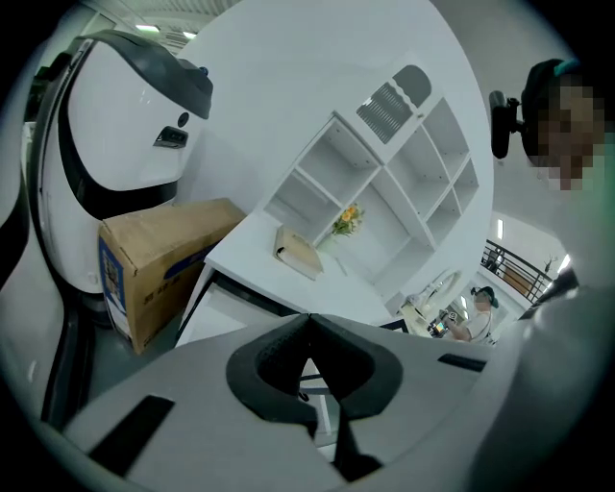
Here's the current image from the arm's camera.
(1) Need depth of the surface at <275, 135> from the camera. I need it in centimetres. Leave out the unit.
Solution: 66
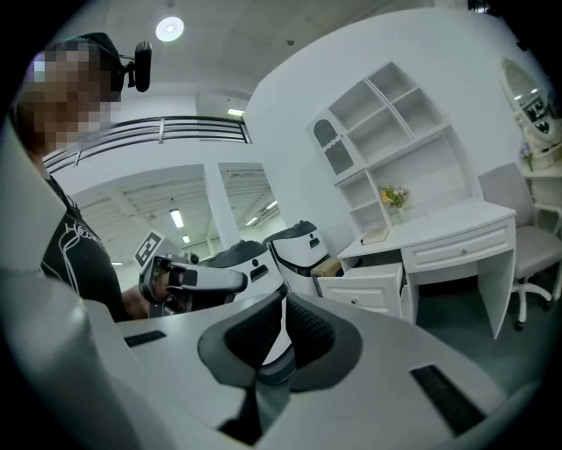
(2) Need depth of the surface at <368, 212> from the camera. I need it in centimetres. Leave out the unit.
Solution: 117
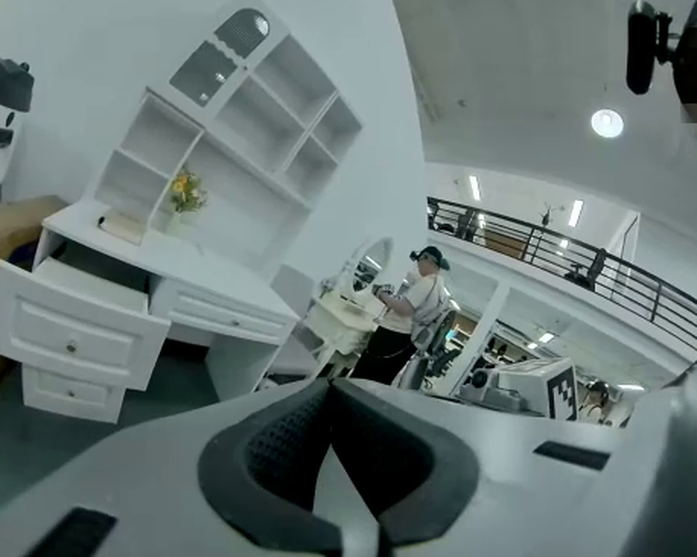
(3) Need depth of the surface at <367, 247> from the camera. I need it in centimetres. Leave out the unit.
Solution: 218
